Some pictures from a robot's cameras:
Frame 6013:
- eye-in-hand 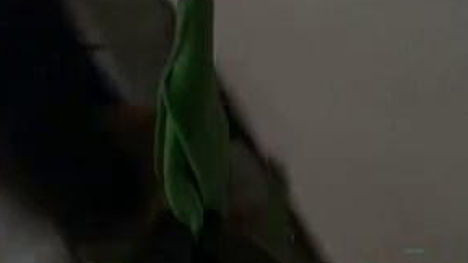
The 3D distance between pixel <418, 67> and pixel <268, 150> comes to 15.7 cm.
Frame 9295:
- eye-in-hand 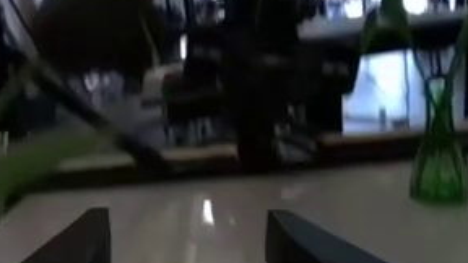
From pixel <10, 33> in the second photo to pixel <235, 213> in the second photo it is 40.3 cm.
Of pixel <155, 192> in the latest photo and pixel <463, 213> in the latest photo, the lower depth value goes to pixel <463, 213> in the latest photo.
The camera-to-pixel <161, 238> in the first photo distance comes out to 8.9 cm.
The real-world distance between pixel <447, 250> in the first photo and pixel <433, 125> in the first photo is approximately 8.1 cm.
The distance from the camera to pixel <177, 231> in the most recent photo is 60.1 cm.
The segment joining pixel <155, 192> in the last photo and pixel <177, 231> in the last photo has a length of 14.1 cm.
